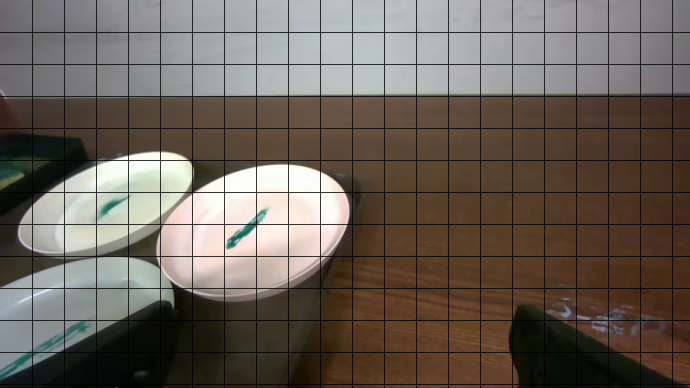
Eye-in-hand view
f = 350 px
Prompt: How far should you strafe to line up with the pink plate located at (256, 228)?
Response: 9 centimetres to the left

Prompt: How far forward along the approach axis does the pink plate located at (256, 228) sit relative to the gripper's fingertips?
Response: 24 centimetres

